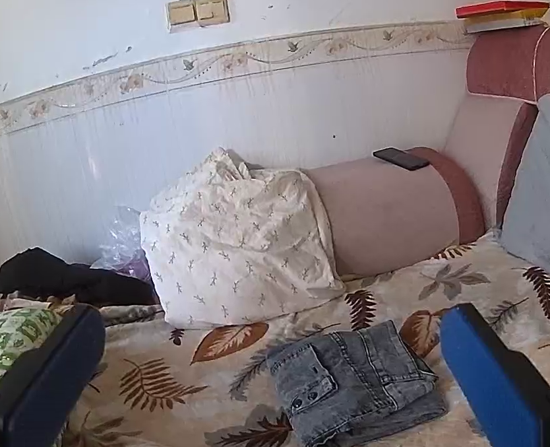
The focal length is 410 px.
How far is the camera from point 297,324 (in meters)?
0.785

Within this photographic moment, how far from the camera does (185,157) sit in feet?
3.600

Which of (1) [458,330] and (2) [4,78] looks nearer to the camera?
(1) [458,330]

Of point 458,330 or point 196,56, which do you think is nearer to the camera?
point 458,330

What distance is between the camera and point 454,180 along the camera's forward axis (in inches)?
38.87

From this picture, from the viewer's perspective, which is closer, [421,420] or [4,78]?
[421,420]

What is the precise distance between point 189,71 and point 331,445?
3.086 feet

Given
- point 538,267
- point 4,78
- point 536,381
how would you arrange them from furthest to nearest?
point 4,78
point 538,267
point 536,381

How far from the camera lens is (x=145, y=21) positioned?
0.964 metres

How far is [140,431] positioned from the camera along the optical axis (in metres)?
0.544

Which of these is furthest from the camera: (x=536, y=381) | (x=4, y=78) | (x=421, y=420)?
(x=4, y=78)

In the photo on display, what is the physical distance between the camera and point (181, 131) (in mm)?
1073

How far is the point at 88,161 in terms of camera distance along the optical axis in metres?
1.059

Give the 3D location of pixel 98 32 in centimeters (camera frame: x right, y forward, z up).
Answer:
(-48.5, 95.1, 51.6)

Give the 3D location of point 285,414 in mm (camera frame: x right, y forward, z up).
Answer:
(16, 564, -286)

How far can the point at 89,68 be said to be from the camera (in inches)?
38.56

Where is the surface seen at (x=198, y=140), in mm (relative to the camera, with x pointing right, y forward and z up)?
(-211, 1088, 226)

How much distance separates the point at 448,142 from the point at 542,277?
57.2cm

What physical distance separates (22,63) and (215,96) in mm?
585

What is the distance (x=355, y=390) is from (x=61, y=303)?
2.194 ft

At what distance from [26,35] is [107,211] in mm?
579

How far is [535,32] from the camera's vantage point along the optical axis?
803 mm

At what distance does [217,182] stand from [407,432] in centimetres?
66.6
